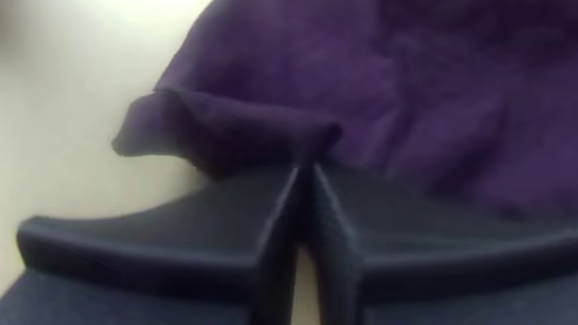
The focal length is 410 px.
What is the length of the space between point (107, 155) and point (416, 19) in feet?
0.490

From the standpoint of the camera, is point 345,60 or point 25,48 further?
point 25,48

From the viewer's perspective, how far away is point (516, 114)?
0.522 feet

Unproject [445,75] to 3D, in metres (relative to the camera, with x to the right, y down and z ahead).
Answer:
(0.069, -0.036, 0.164)

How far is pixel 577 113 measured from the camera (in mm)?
157

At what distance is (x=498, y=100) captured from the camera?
159mm

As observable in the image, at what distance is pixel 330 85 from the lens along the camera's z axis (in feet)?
0.515

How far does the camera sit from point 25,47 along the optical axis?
18.5 centimetres

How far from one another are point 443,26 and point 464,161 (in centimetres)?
6.3

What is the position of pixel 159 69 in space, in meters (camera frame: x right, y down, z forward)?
(-0.060, -0.041, 0.177)

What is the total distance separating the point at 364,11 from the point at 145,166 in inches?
4.47

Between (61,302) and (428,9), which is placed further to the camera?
(428,9)

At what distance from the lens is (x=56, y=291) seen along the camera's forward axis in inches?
1.72

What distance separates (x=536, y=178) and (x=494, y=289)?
0.129 metres

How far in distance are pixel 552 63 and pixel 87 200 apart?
22.5cm

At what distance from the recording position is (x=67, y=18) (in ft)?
0.623

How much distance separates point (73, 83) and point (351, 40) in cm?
13.5

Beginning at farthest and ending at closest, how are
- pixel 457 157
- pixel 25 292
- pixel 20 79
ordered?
pixel 20 79
pixel 457 157
pixel 25 292

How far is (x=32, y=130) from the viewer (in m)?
0.169

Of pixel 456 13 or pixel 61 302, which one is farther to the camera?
pixel 456 13

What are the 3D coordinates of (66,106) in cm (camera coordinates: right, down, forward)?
(-10.8, -2.1, 17.3)

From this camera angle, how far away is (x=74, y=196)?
0.159 m

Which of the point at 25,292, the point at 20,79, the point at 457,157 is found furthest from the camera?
the point at 20,79
